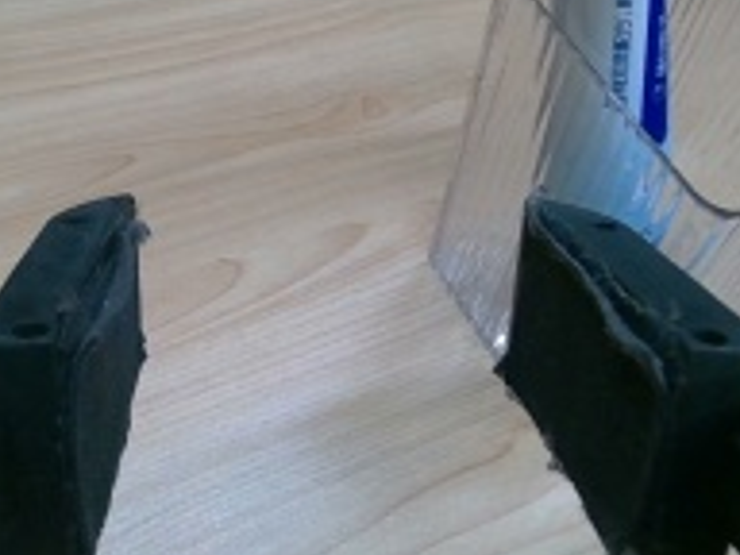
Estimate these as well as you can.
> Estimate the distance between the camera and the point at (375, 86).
0.362 meters.
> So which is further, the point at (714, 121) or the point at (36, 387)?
The point at (714, 121).
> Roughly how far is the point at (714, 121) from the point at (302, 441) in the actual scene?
0.179 meters.
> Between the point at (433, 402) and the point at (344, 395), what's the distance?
0.028 meters.
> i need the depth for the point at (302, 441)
0.251 meters.
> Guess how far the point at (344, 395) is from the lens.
0.264 meters.
